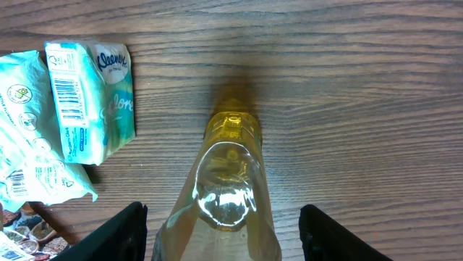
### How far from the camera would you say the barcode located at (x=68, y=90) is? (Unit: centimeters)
It's 13.2 centimeters away.

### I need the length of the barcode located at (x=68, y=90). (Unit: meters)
Around 0.028 meters long.

